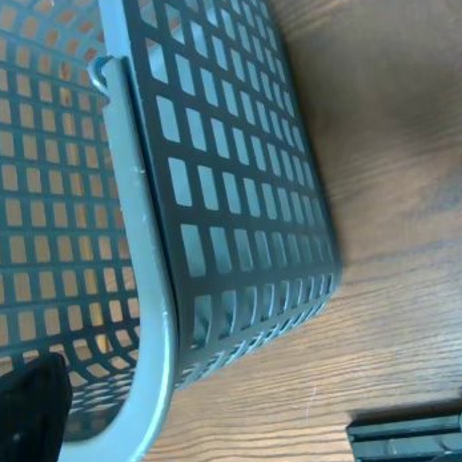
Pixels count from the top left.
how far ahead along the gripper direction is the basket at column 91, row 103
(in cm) About 39.8 centimeters.
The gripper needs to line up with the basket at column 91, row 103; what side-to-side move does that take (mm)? Left by 191 millimeters.
